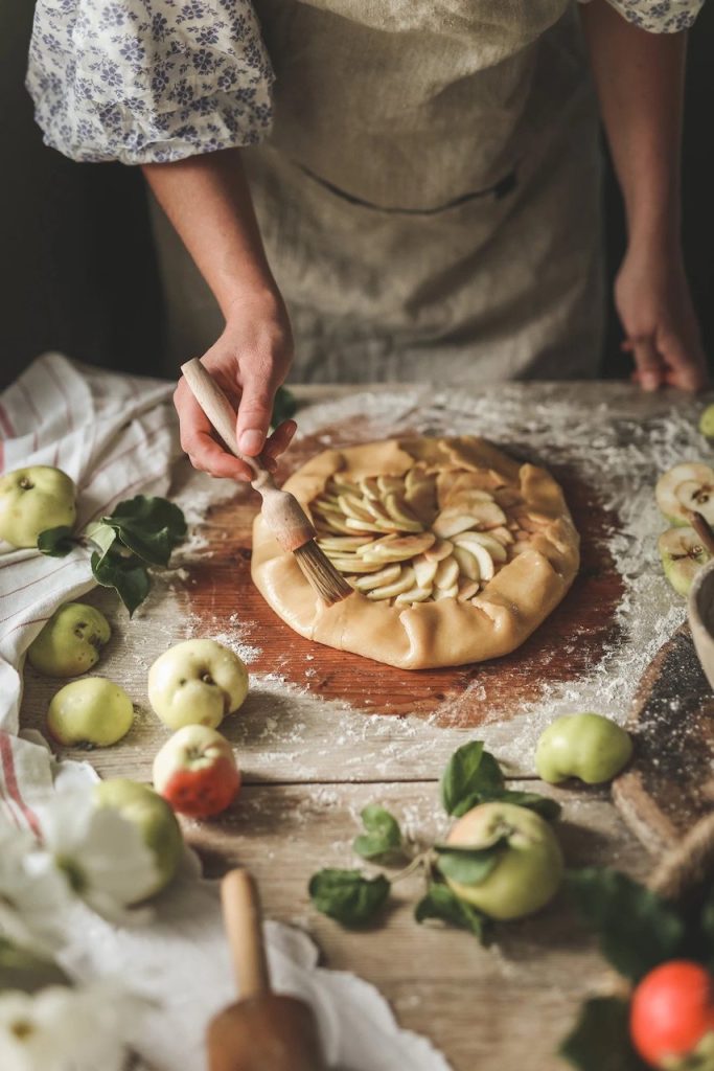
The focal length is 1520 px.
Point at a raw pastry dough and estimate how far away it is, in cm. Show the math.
Pixel: (438, 548)
Edges: (255, 559), (576, 545)
Apparent span = sqrt((576 - 255)**2 + (559 - 545)**2) = 321 px
True span ~ 26.0 cm
Depth = focal length * true span / apparent span = 1520 * 26.0 / 321 = 123.1 cm
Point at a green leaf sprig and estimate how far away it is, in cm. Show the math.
Pixel: (435, 860)
Edges: (334, 918), (535, 794)
Apparent span = sqrt((535 - 334)**2 + (918 - 794)**2) = 236 px
True span ~ 15.1 cm
Depth = focal length * true span / apparent span = 1520 * 15.1 / 236 = 97.3 cm
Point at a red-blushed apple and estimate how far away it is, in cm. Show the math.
Pixel: (197, 772)
Edges: (183, 727), (211, 816)
Apparent span = sqrt((211 - 183)**2 + (816 - 727)**2) = 93 px
True span ~ 6.2 cm
Depth = focal length * true span / apparent span = 1520 * 6.2 / 93 = 101.3 cm
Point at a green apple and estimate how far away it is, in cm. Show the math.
Pixel: (146, 822)
Edges: (116, 777), (177, 868)
Apparent span = sqrt((177 - 116)**2 + (868 - 777)**2) = 110 px
True span ~ 6.9 cm
Depth = focal length * true span / apparent span = 1520 * 6.9 / 110 = 95.3 cm
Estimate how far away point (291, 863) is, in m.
0.997
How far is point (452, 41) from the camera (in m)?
1.247
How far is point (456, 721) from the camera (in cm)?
110.1
